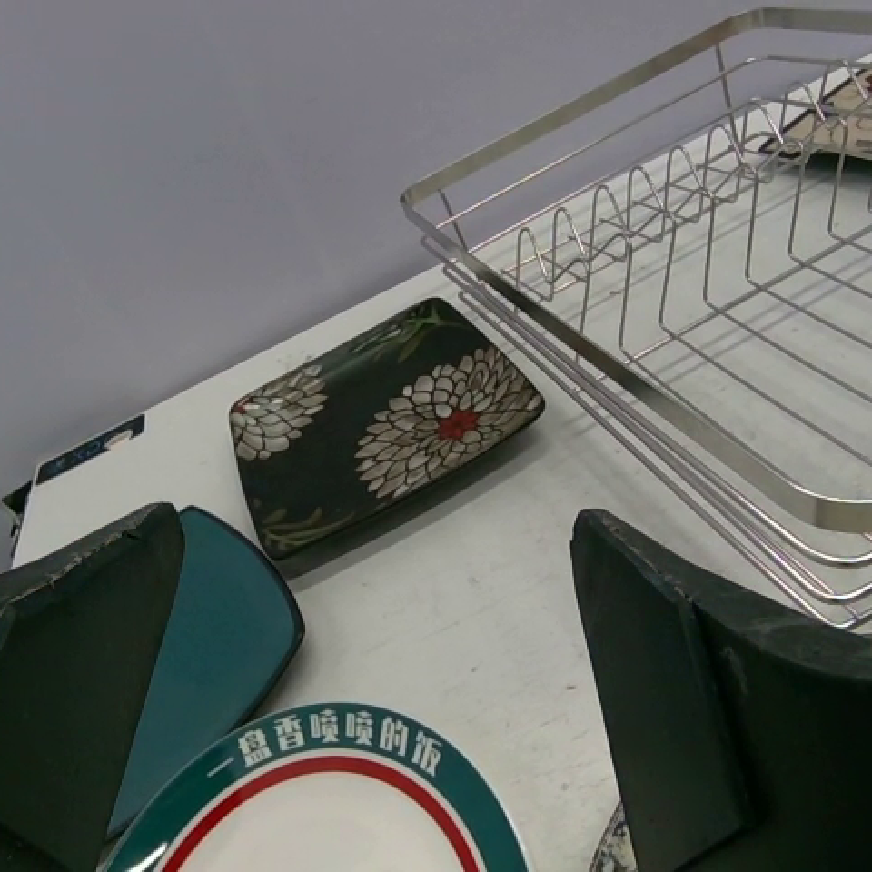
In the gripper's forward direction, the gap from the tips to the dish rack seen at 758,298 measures 11.2 in.
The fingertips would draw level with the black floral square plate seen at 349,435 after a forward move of 9.4 in.
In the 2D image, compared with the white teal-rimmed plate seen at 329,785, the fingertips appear higher.
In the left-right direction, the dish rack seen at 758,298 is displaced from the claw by 9.3 in right.
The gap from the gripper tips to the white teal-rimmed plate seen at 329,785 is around 8.4 in.
